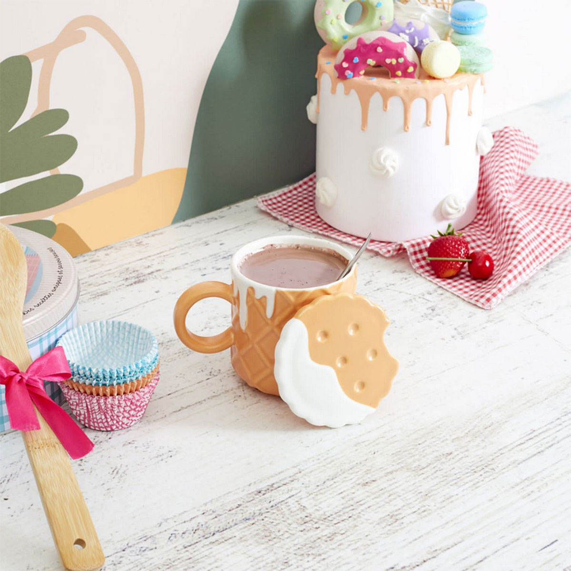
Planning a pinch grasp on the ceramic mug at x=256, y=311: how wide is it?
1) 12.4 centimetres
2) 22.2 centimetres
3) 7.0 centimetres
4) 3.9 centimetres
1
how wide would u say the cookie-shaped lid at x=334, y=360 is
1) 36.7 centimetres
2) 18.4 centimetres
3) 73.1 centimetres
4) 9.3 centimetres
4
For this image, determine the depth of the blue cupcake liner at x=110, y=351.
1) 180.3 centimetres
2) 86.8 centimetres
2
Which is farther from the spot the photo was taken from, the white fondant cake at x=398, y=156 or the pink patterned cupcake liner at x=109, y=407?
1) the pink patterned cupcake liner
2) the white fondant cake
2
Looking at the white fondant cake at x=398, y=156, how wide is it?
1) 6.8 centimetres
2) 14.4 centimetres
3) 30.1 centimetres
2
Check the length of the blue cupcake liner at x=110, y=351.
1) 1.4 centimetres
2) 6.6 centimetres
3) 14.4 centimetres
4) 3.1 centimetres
2
